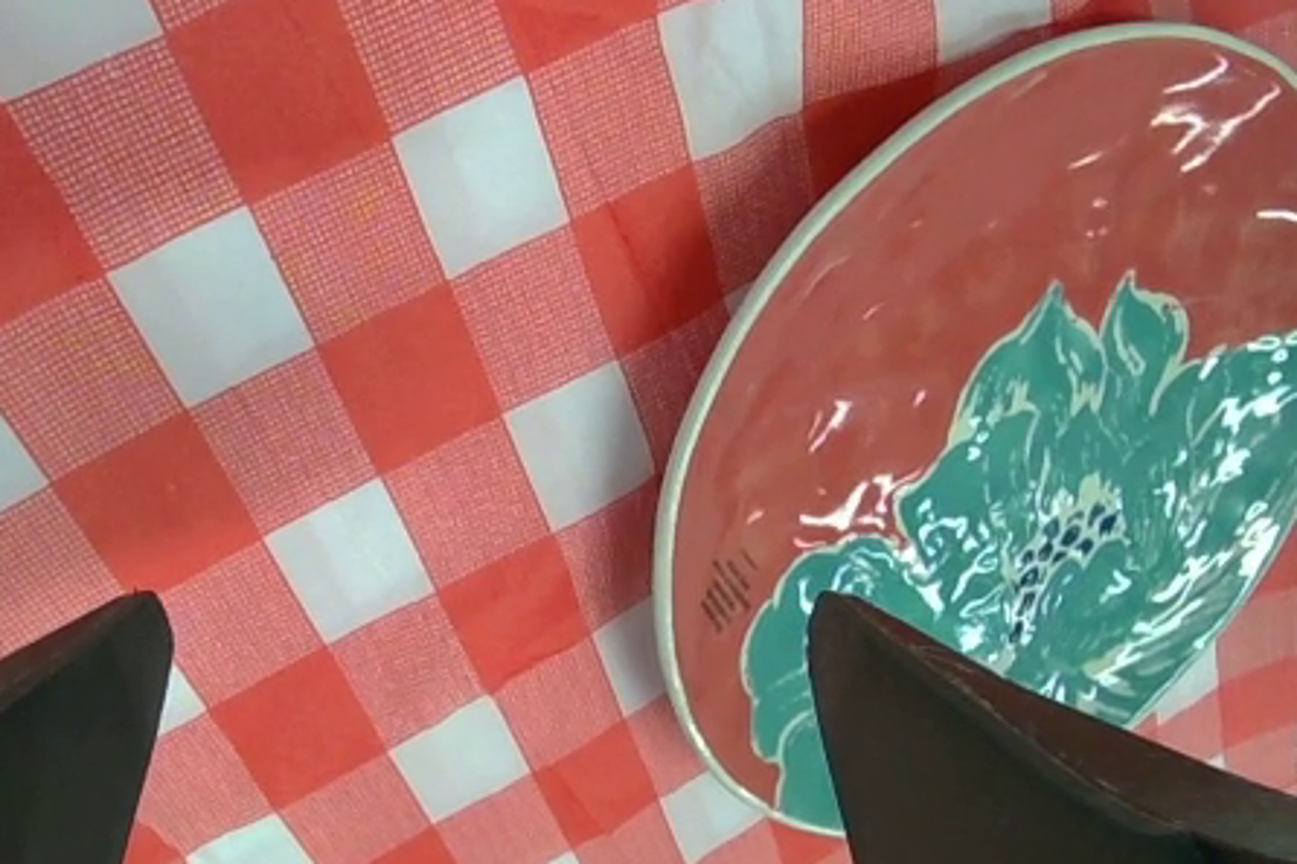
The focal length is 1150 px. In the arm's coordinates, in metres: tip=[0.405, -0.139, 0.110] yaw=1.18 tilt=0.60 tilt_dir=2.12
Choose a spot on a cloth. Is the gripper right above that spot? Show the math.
Cloth: pixel (219, 190)
Spot straight below the gripper: (315, 401)
Error right in the image ≈ -0.016 m
Error up in the image ≈ 0.043 m
Image right, in the arm's axes = (cos(yaw), sin(yaw)) = (cos(1.18), sin(1.18)) = (0.381, 0.925)
Image up, in the arm's axes = (-sin(yaw), cos(yaw)) = (-0.925, 0.381)
Move = error right × image right + error up × image up = -0.016 × (0.381, 0.925) + 0.043 × (-0.925, 0.381) = (-0.046, 0.002) m
Goal = tip + move = (0.405, -0.139) + (-0.046, 0.002) = (0.359, -0.137) m
Distance to move = √((-0.046)² + 0.002²) = 0.046 m
Lined up (within 0.02 m)? 0.046 ≥ 0.02, so no
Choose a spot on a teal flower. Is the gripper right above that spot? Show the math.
Teal flower: pixel (1106, 504)
Spot straight below the gripper: (315, 401)
Error right in the image ≈ 0.223 m
Error up in the image ≈ -0.058 m
Image right, in the arm's axes = (cos(yaw), sin(yaw)) = (cos(1.18), sin(1.18)) = (0.381, 0.925)
Image up, in the arm's axes = (-sin(yaw), cos(yaw)) = (-0.925, 0.381)
Move = error right × image right + error up × image up = 0.223 × (0.381, 0.925) + (-0.058) × (-0.925, 0.381) = (0.139, 0.184) m
Goal = tip + move = (0.405, -0.139) + (0.139, 0.184) = (0.544, 0.045) m
Distance to move = √(0.139² + 0.184²) = 0.231 m
Lined up (within 0.02 m)? 0.231 ≥ 0.02, so no
